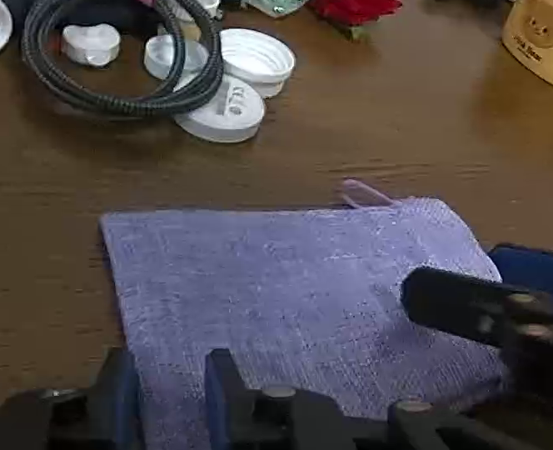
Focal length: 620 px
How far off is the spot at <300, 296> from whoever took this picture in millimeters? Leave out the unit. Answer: 205
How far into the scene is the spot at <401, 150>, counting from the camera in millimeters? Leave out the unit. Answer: 296
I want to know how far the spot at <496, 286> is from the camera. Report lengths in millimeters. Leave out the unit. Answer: 166
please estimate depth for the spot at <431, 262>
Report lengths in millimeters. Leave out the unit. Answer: 229
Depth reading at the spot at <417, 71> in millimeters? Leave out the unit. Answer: 366
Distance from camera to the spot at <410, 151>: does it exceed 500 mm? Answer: No
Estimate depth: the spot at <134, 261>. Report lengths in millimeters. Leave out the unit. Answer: 195
